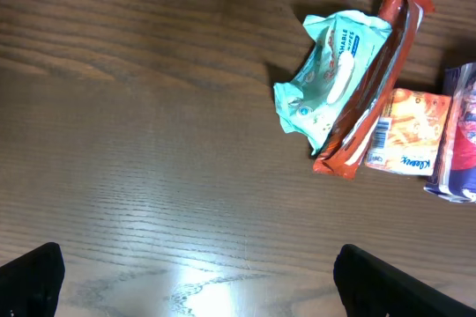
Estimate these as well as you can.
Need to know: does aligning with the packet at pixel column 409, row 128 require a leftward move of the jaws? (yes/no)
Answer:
No
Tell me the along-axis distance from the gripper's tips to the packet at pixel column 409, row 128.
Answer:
I'd say 167 millimetres.
